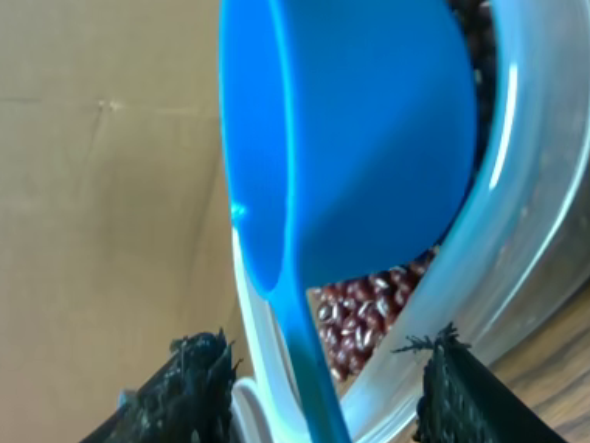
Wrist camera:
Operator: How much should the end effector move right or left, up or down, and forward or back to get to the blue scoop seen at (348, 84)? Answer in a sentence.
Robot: The move is 2 millimetres right, 47 millimetres up and 24 millimetres forward.
